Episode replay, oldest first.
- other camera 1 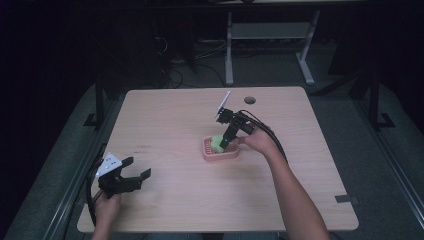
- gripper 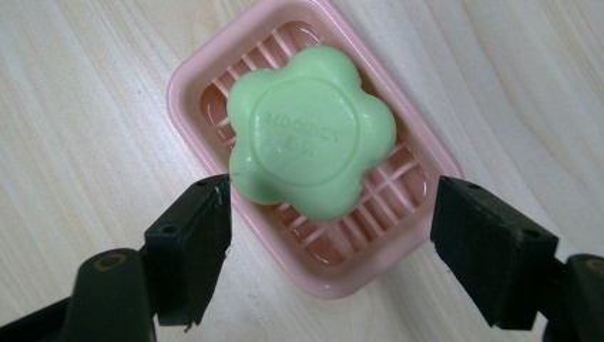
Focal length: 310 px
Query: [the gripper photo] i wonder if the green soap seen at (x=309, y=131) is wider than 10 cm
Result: no
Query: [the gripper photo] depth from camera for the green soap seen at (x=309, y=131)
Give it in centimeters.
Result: approximately 10.8 cm
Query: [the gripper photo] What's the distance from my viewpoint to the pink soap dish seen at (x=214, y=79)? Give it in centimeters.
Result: approximately 13.8 cm
